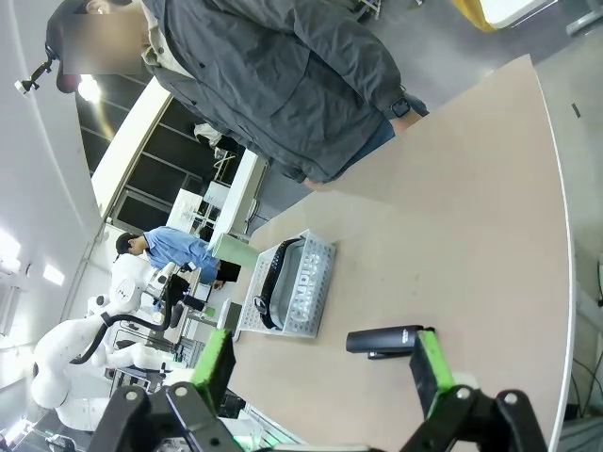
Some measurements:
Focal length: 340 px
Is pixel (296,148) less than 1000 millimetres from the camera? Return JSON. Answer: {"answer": true}
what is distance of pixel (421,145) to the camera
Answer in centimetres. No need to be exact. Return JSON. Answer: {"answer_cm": 56}
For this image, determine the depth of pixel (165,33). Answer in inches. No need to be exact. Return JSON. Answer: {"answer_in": 24}
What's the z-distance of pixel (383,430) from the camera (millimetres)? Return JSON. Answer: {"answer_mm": 385}
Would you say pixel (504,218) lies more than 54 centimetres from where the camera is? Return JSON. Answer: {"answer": false}
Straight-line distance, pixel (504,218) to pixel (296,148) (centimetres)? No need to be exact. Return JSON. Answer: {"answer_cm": 52}
